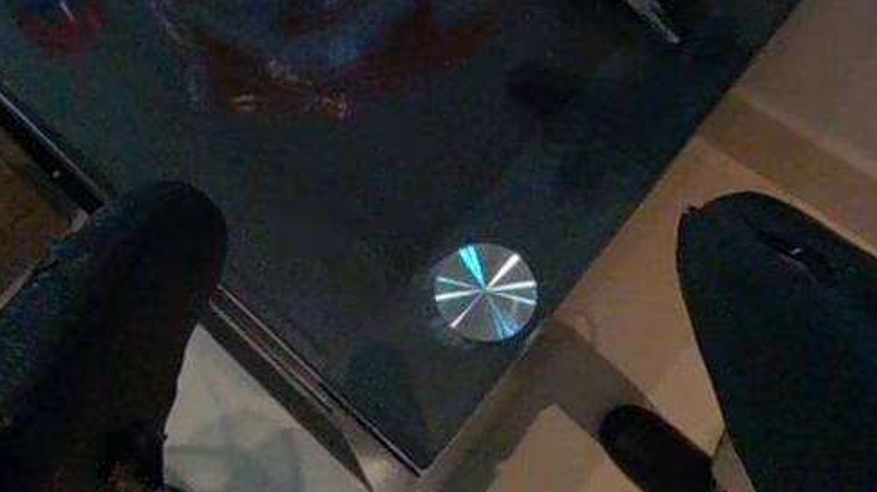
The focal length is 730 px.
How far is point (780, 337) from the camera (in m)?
0.076
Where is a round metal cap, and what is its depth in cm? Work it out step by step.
Location: (483, 292)
Endpoints: (431, 293), (537, 293)
Apparent size = 537 - 431 = 106 px
Real size ≈ 3.0 cm
Depth = focal length * real size / apparent size = 730 * 3.0 / 106 = 20.7 cm
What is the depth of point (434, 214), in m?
0.217
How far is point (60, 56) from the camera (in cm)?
24.5
